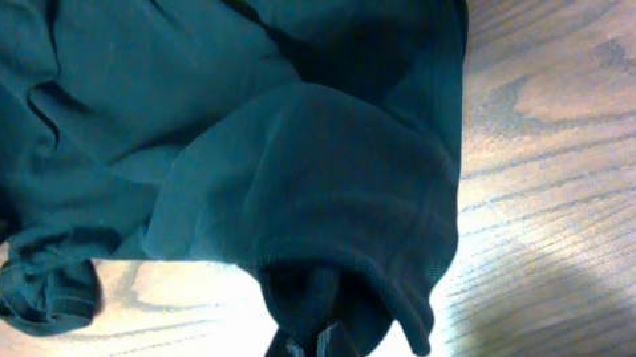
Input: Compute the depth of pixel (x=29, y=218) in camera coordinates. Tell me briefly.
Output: Roughly 372 millimetres from the viewpoint.
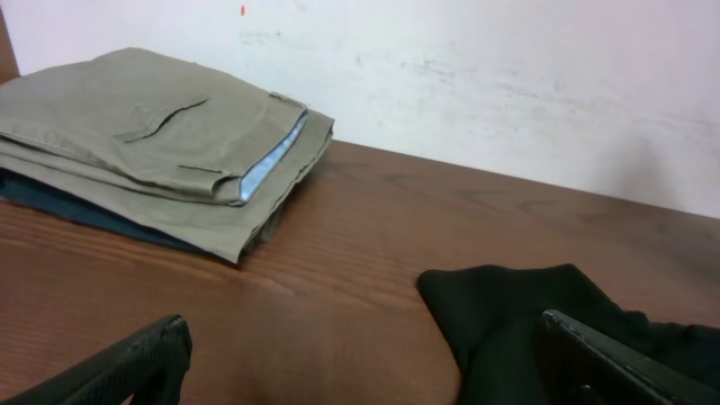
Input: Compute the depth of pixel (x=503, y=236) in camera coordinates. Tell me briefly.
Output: Roughly 465 millimetres from the viewpoint.
